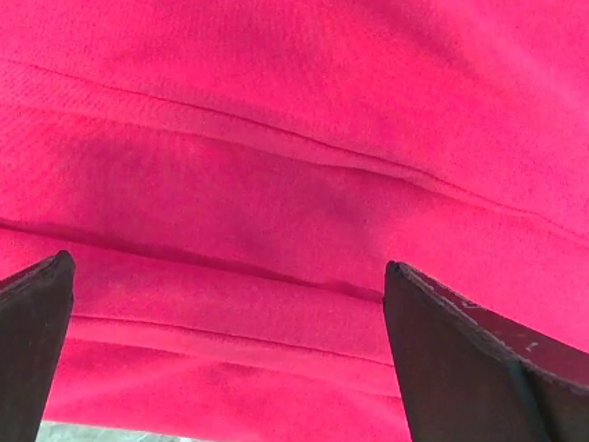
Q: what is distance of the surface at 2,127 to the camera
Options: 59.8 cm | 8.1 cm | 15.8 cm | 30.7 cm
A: 15.8 cm
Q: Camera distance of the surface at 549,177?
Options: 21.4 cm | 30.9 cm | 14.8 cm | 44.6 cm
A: 21.4 cm
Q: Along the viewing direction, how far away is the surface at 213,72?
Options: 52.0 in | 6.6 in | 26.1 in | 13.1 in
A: 6.6 in
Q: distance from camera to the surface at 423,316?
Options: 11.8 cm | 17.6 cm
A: 11.8 cm
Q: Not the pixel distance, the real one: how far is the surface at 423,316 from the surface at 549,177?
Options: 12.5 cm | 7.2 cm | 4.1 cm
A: 12.5 cm
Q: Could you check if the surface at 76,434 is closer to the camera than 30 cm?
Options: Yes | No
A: Yes
